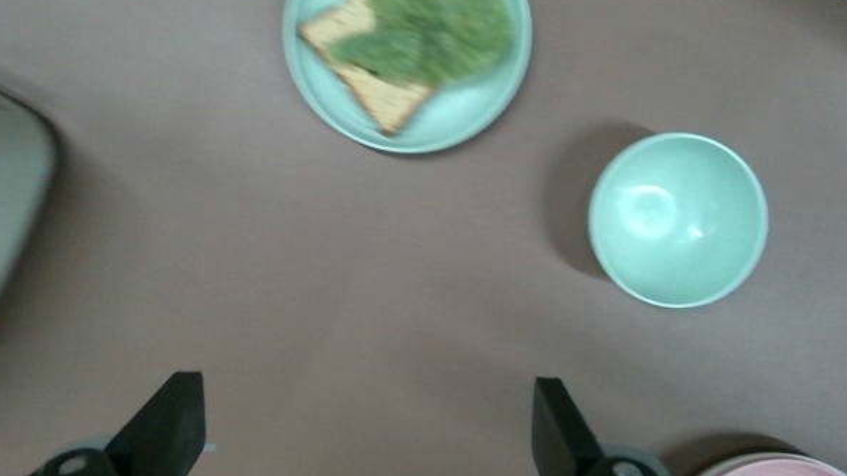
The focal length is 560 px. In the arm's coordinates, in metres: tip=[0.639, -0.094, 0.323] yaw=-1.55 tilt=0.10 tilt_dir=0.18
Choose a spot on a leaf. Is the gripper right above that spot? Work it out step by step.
Leaf: pixel (407, 30)
Spot straight below the gripper: (399, 269)
Offset right in the picture ≈ 0.010 m
Offset up in the picture ≈ 0.194 m
Picture right, in the arm's axes = (cos(yaw), sin(yaw)) = (cos(-1.55), sin(-1.55)) = (0.021, -1.000)
Picture up, in the arm's axes = (-sin(yaw), cos(yaw)) = (1.000, 0.021)
Move = offset right × picture right + offset up × picture up = 0.010 × (0.021, -1.000) + 0.194 × (1.000, 0.021) = (0.194, -0.006) m
New position = tip + move = (0.639, -0.094) + (0.194, -0.006) = (0.833, -0.100) m
Length of the move = √(0.194² + (-0.006)²) = 0.194 m
Lined up (within 0.02 m)? 0.194 ≥ 0.02, so no
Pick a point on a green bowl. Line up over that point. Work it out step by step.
Green bowl: pixel (676, 219)
Spot straight below the gripper: (399, 269)
Offset right in the picture ≈ 0.234 m
Offset up in the picture ≈ 0.040 m
Picture right, in the arm's axes = (cos(yaw), sin(yaw)) = (cos(-1.55), sin(-1.55)) = (0.021, -1.000)
Picture up, in the arm's axes = (-sin(yaw), cos(yaw)) = (1.000, 0.021)
Move = offset right × picture right + offset up × picture up = 0.234 × (0.021, -1.000) + 0.040 × (1.000, 0.021) = (0.045, -0.233) m
New position = tip + move = (0.639, -0.094) + (0.045, -0.233) = (0.684, -0.327) m
Length of the move = √(0.045² + (-0.233)²) = 0.237 m
Lined up already (within 0.02 m)? 0.237 ≥ 0.02, so no
